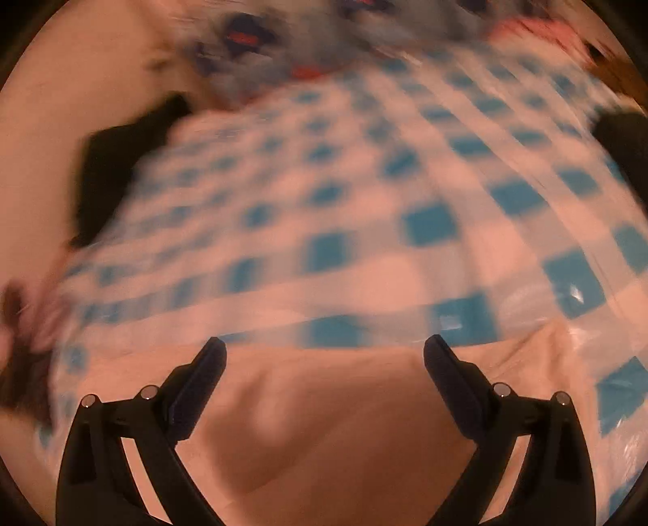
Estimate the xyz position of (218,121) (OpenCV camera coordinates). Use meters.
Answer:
(-0.321, -0.453, 0.610)

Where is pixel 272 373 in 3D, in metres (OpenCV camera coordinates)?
(-0.041, 0.082, 0.187)

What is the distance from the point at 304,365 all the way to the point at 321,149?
0.36 meters

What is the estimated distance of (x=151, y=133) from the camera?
552mm

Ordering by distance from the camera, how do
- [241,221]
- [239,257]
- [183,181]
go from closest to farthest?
[239,257], [241,221], [183,181]

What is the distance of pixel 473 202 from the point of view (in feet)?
0.70

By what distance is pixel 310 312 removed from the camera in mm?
217

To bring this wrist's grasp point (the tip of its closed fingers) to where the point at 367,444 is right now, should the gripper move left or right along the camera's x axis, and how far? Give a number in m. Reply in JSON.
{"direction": "right", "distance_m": 0.027}

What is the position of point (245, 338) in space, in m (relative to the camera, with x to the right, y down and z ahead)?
(-0.074, 0.063, 0.223)

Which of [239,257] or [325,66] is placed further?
[325,66]

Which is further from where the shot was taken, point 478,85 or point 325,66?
point 325,66

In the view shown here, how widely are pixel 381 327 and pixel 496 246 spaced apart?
122 mm

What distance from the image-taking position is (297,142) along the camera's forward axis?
44.7cm

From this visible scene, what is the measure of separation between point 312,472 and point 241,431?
0.219 ft

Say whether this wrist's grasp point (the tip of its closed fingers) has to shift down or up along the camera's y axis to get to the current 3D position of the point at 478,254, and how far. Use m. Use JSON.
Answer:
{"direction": "up", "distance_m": 0.051}

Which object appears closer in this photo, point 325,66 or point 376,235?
point 376,235

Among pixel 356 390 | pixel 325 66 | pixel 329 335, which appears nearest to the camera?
pixel 356 390

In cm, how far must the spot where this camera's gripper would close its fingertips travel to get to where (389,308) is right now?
7.8

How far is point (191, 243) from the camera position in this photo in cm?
38.9

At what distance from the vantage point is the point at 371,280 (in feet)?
0.70

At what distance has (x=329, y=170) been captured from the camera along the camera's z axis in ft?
1.19

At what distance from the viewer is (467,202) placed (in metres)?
0.22

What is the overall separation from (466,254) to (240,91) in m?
0.88

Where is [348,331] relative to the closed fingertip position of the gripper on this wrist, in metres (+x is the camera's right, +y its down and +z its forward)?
(0.018, 0.011, 0.063)

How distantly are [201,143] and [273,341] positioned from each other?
599 millimetres

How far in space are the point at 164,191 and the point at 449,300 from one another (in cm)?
63.2

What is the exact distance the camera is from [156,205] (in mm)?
496
